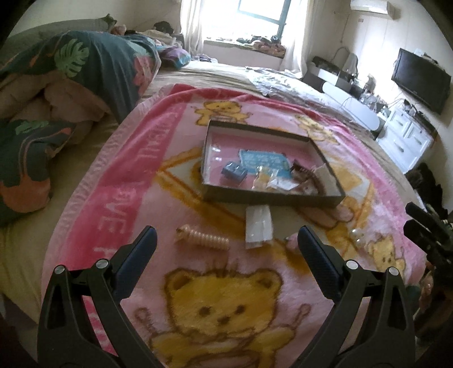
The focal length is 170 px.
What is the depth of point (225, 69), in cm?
118.3
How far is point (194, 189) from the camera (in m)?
0.309
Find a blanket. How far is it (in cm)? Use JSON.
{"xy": [203, 307], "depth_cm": 16.6}
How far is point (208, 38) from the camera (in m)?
2.071
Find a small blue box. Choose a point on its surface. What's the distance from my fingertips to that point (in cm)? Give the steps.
Where the fingertips would meet: pixel (225, 225), depth: about 13.1 cm
Small blue box: pixel (232, 170), depth: about 31.8 cm
Forward = object depth - fingertip depth = 31.8 - 13.1 = 18.7 cm
Right of the fingertips: about 1.1 cm
Down from the fingertips: about -5.3 cm
Straight-line distance = sqrt(forward^2 + right^2 + down^2) = sqrt(18.7^2 + 1.1^2 + (-5.3)^2) = 19.5 cm
